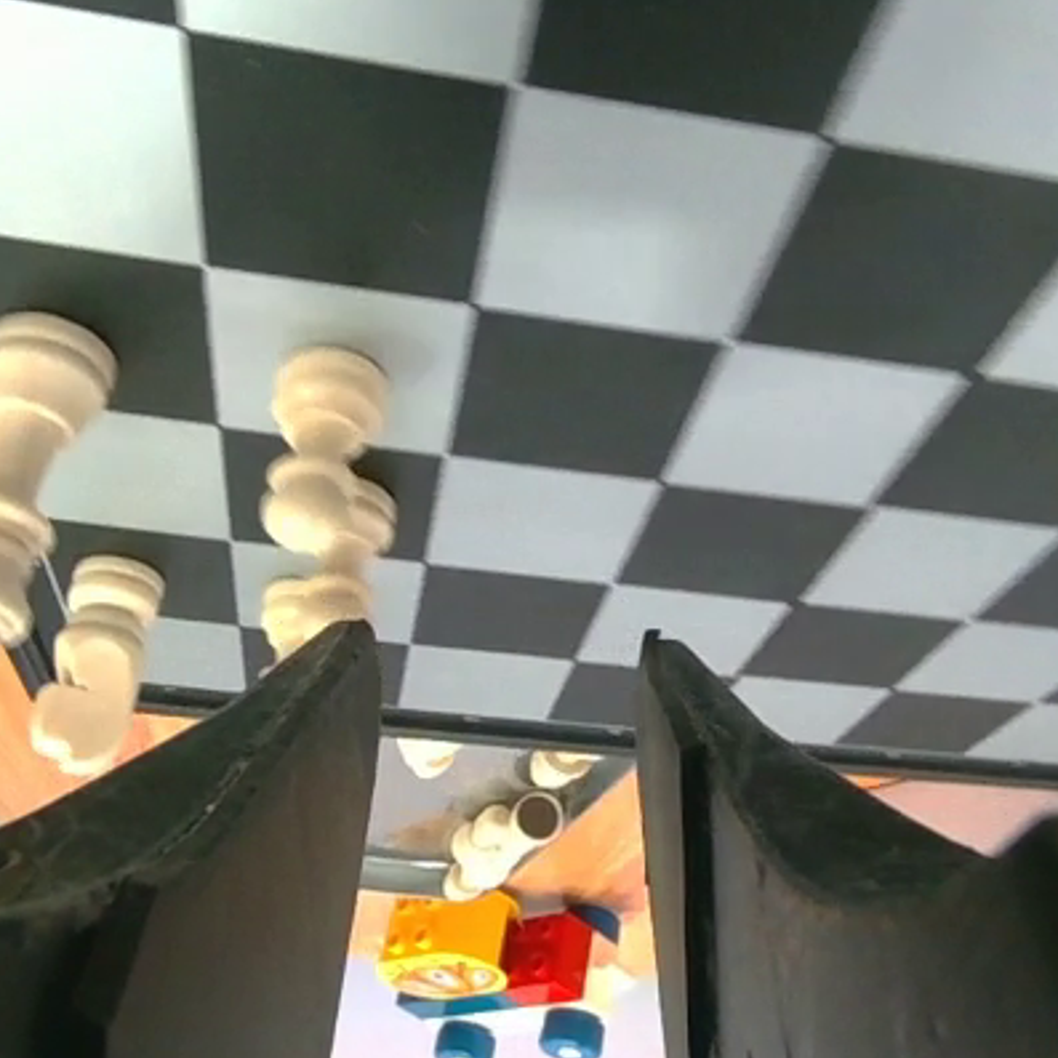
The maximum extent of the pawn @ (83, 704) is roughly 4.0cm.
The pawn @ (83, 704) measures 1.5cm across.
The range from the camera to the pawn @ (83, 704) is 20.1cm.
